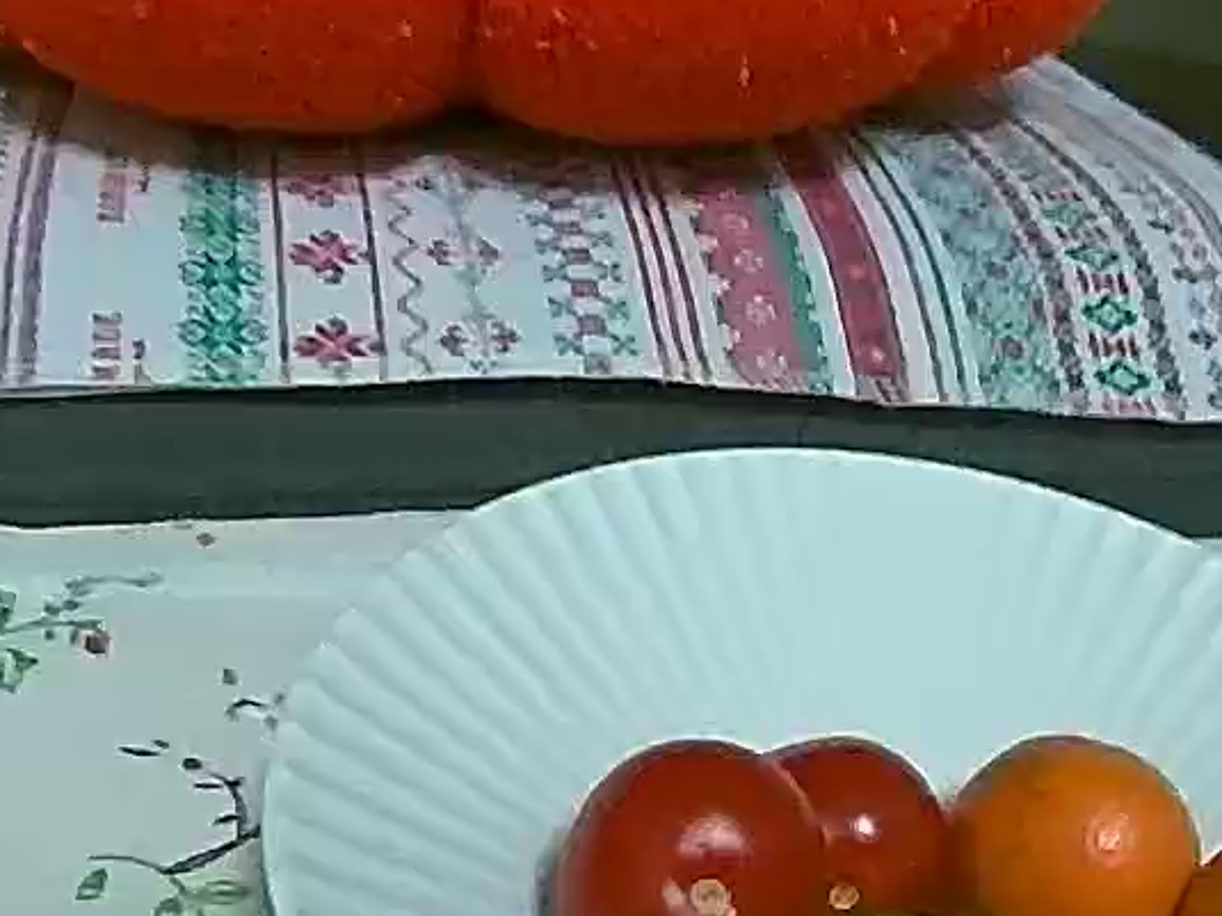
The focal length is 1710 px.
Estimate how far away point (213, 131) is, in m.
0.41
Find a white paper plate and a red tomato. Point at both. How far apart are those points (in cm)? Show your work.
White paper plate: pixel (935, 613), depth ≈ 32.0 cm
Red tomato: pixel (706, 841), depth ≈ 22.5 cm
Offset in the image plane ≈ 5.9 cm
Depth offset = 32.0 - 22.5 = 9.5 cm
Straight-line distance = sqrt(offset in the image plane^2 + depth offset^2) = sqrt(5.9^2 + 9.5^2) = 11.2 cm
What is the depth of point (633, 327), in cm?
37.5
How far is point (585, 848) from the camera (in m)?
0.23
